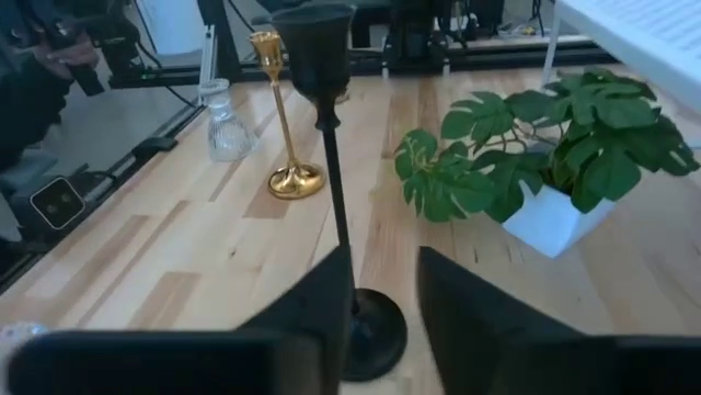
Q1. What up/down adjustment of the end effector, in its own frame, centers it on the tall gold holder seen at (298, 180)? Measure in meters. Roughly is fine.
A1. 0.06 meters down.

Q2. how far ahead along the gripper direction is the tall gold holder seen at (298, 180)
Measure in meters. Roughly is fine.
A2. 0.28 meters.

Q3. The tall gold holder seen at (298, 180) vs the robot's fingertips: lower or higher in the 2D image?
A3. Higher.

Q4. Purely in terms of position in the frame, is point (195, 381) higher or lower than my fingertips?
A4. Lower.

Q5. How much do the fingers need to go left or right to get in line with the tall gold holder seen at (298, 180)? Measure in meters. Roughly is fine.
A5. 0.07 meters to the left.

